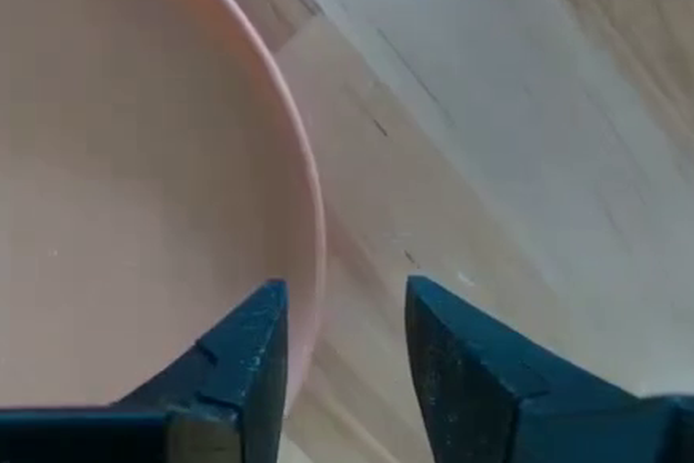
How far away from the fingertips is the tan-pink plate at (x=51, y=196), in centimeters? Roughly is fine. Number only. 10
